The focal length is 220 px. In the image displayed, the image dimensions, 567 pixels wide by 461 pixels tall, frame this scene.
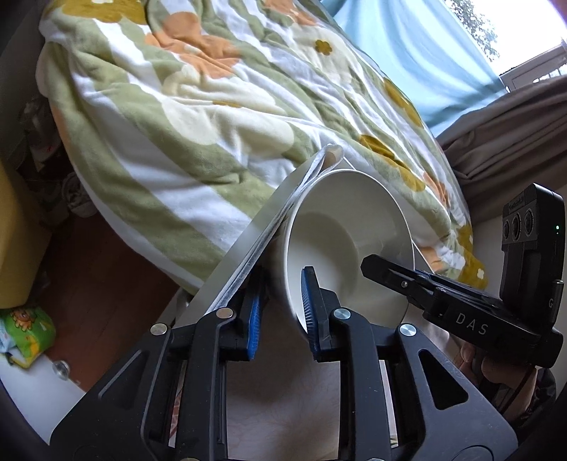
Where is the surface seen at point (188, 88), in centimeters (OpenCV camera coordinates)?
(-17.7, -23.9, 32.8)

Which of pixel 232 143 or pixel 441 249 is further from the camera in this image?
pixel 441 249

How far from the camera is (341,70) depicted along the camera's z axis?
0.58 meters

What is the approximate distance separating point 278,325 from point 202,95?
1.271ft

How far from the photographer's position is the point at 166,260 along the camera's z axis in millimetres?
324

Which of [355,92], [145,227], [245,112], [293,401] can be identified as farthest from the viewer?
[355,92]

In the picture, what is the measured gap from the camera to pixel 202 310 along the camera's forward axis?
0.09 m

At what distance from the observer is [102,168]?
9.37 inches

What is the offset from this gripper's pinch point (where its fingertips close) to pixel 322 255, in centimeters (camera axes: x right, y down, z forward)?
(3.0, -0.6, 3.2)

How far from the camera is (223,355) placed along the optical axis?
6.3 centimetres

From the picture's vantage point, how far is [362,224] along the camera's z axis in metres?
0.16

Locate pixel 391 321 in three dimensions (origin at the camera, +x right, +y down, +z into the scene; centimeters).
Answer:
(7.6, 7.3, 12.7)

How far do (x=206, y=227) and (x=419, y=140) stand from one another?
2.723 feet

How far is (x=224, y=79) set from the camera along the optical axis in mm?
370

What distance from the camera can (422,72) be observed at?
829 mm

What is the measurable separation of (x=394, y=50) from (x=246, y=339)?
1.36m

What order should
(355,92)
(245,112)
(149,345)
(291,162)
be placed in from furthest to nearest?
(355,92), (291,162), (245,112), (149,345)

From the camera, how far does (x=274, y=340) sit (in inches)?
5.19

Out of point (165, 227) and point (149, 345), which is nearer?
point (149, 345)

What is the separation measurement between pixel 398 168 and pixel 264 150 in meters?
0.33

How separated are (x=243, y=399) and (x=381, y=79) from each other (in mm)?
989

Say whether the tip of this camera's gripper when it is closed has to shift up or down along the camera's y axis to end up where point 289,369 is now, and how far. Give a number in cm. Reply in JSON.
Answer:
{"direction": "down", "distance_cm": 7.7}

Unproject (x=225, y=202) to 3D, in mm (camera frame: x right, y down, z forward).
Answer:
(-92, -23, 339)

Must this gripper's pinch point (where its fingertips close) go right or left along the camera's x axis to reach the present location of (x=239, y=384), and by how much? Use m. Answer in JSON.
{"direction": "left", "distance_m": 0.029}

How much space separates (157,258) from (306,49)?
697mm

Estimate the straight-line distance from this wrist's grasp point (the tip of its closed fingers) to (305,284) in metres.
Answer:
0.03

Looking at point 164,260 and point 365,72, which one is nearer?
point 164,260
